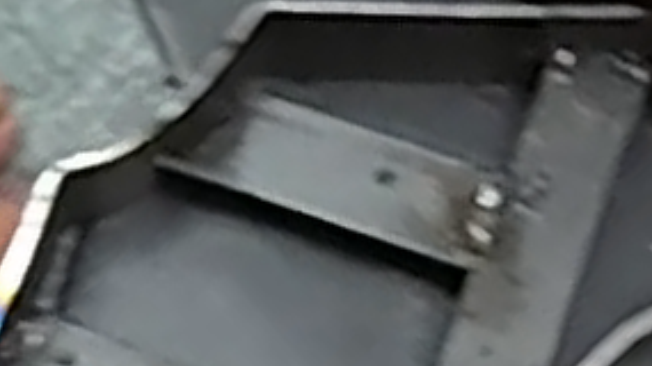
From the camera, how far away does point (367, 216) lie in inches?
11.66

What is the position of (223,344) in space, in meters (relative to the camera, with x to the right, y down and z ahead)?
(-0.019, 0.030, 0.305)

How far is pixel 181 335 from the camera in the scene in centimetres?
30.5

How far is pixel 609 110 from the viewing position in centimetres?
30.5

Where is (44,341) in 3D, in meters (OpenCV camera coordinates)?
(-0.049, 0.027, 0.282)

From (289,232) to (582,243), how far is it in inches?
2.11

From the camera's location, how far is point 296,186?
0.30 m

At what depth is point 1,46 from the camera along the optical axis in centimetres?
32.0

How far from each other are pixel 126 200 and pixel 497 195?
0.07 meters

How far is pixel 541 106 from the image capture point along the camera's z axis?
303 mm

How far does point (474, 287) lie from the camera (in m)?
0.29

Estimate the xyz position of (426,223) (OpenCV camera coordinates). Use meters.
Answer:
(0.018, 0.007, 0.296)

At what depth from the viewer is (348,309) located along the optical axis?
30.5 cm

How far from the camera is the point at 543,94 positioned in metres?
0.30
